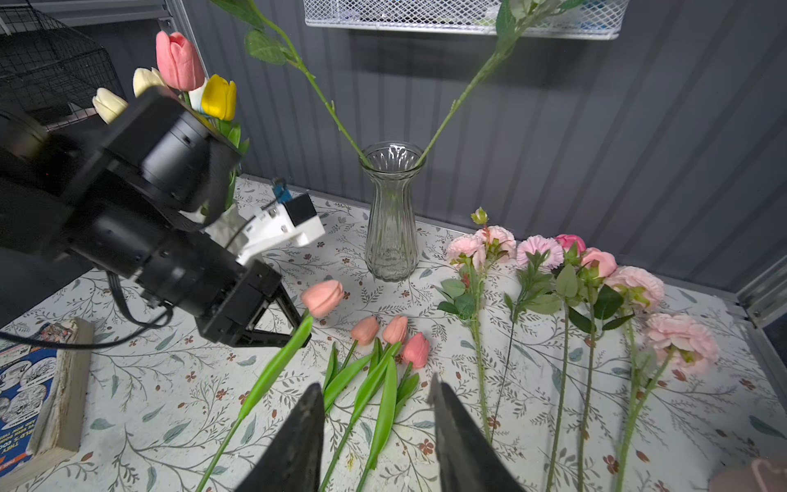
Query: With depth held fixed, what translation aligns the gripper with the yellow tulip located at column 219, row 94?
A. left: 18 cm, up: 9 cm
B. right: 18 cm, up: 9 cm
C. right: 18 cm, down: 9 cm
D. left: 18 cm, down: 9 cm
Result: A.
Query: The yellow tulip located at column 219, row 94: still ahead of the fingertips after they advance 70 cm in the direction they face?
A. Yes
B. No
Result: B.
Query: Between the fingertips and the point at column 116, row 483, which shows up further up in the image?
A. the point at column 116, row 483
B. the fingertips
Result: B.
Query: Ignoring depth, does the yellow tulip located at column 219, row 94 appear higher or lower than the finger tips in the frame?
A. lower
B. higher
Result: B.
